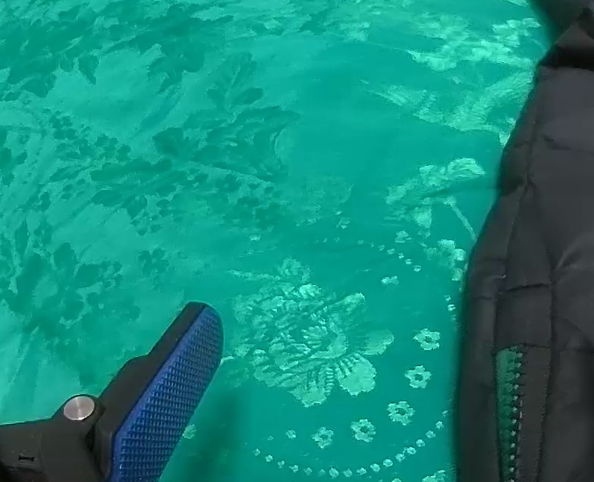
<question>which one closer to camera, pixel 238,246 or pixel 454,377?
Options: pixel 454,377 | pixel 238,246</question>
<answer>pixel 454,377</answer>
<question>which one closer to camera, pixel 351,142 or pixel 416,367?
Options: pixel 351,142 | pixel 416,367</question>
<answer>pixel 416,367</answer>
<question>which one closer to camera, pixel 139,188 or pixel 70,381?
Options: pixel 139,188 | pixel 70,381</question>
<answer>pixel 70,381</answer>
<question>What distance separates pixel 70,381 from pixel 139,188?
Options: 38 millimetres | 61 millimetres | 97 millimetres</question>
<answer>97 millimetres</answer>
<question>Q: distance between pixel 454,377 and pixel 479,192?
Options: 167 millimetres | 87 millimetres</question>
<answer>87 millimetres</answer>
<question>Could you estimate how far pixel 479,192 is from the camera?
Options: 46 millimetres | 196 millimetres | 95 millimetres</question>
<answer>196 millimetres</answer>
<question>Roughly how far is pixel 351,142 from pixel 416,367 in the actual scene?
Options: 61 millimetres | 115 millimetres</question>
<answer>115 millimetres</answer>
